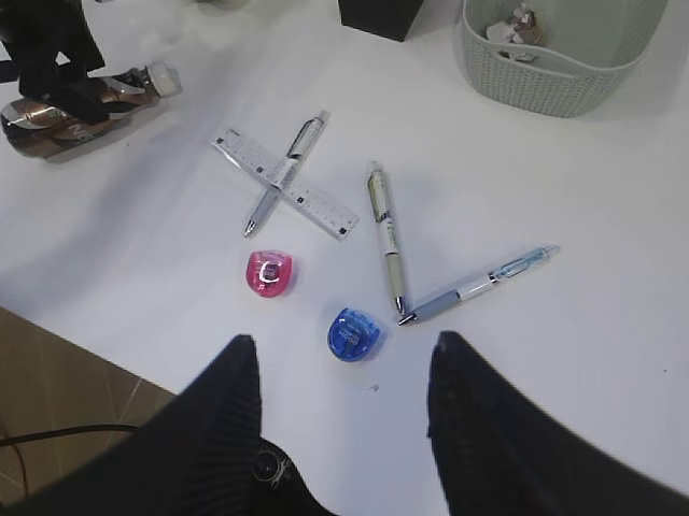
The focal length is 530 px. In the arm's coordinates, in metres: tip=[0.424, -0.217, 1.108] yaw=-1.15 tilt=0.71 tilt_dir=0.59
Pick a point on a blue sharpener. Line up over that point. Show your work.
Blue sharpener: at (354, 334)
Spot straight below the gripper: (390, 371)
Gap right in the picture ≈ -0.028 m
Gap up in the picture ≈ 0.029 m
Picture right, in the arm's axes = (cos(yaw), sin(yaw)) = (cos(-1.15), sin(-1.15)) = (0.408, -0.913)
Picture up, in the arm's axes = (-sin(yaw), cos(yaw)) = (0.913, 0.408)
Move = gap right × picture right + gap up × picture up = -0.028 × (0.408, -0.913) + 0.029 × (0.913, 0.408) = (0.015, 0.037) m
Goal = tip + move = (0.424, -0.217) + (0.015, 0.037) = (0.439, -0.180) m
Length of the move = √(0.015² + 0.037²) = 0.040 m
Lined up before moving (within 0.02 m)? 0.040 ≥ 0.02, so no
